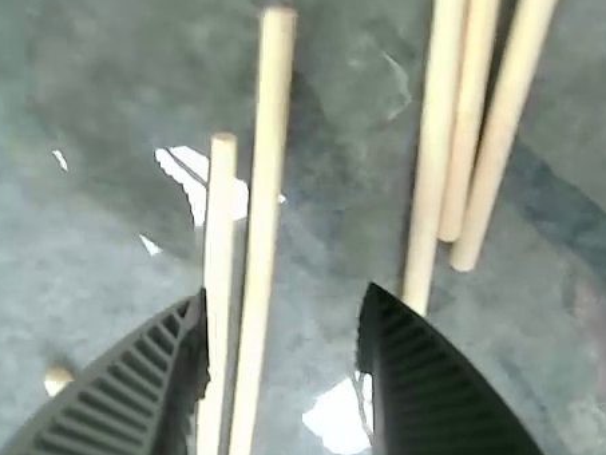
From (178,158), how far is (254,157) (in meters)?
0.015

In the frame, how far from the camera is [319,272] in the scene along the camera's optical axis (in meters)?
0.139

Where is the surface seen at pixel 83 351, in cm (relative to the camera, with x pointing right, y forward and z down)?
(-5.1, 13.7, 2.9)

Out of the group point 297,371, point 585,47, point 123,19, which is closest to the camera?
point 123,19

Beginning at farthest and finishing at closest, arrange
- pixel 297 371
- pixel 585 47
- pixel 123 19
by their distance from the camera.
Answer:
pixel 297 371
pixel 585 47
pixel 123 19

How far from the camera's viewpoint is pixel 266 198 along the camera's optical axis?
0.124 metres

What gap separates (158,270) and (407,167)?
58 mm

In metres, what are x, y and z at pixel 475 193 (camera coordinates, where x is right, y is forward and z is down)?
(0.036, 0.131, -0.007)

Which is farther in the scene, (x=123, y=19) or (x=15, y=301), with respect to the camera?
(x=15, y=301)

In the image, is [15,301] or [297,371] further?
[297,371]

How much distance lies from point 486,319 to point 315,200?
0.202 ft

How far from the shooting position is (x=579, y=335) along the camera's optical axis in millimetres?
171

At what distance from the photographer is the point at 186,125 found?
0.370ft

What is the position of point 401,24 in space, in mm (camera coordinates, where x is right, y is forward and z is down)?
(18, 111, -37)

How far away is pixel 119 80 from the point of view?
0.106m

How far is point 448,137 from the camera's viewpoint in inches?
4.81

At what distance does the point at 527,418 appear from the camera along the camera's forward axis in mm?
187

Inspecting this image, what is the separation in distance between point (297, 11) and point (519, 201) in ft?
0.225

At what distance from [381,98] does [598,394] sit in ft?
0.407

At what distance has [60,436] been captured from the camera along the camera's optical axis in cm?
8.4

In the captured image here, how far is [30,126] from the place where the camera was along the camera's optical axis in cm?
10.6

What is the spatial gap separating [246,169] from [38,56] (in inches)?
1.72

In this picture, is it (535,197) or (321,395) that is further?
(321,395)
